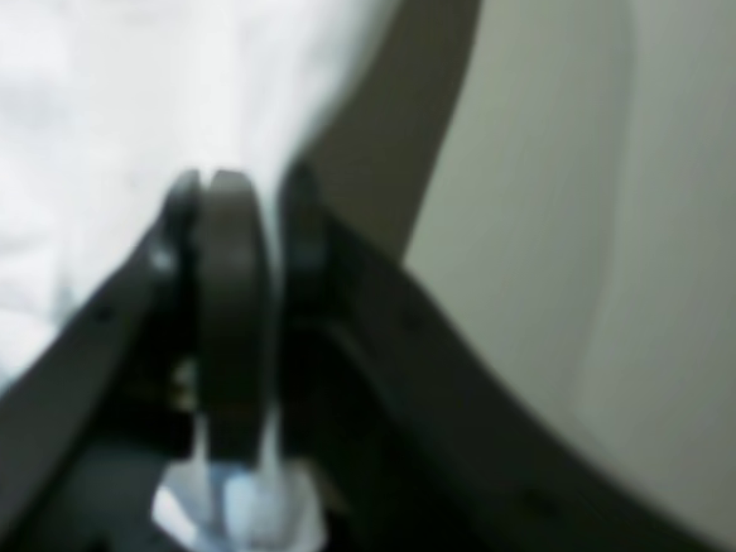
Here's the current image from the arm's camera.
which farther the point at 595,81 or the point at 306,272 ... The point at 595,81.
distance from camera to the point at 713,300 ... 14 cm.
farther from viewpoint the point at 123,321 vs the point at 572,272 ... The point at 572,272.
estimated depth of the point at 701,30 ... 13 cm.
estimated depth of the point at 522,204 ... 15 cm.
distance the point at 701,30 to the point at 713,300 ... 5 cm.
